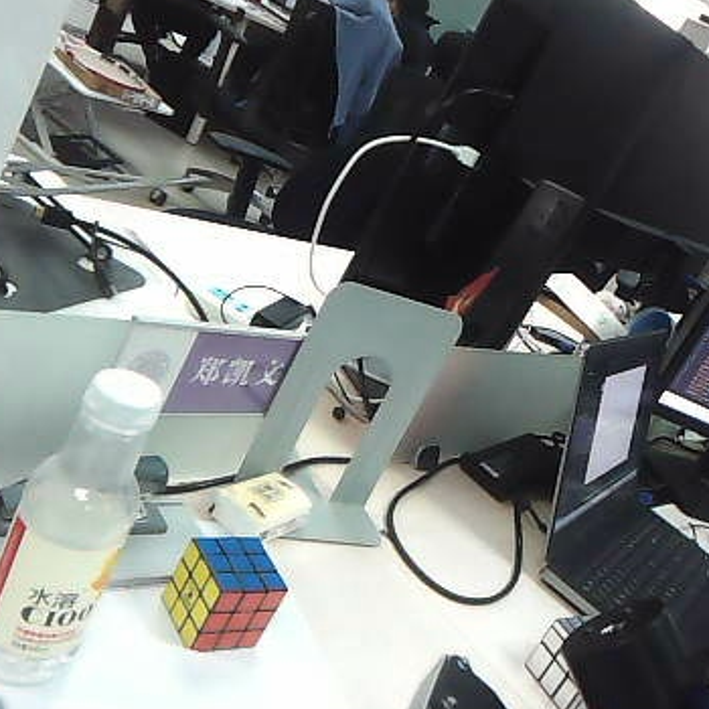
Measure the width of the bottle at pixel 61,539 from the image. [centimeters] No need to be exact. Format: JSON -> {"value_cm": 6}
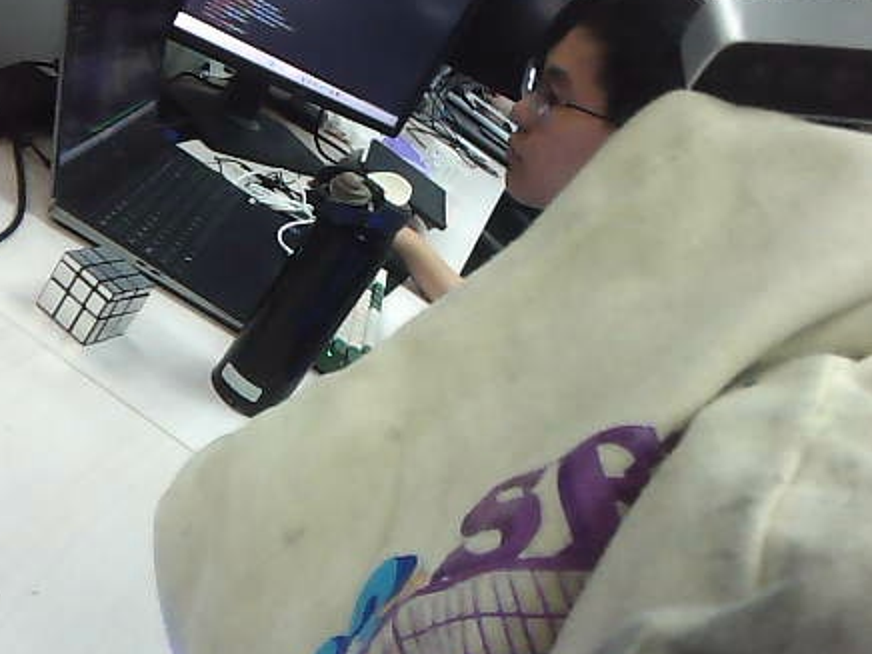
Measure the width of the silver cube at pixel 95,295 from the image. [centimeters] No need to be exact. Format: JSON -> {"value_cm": 8}
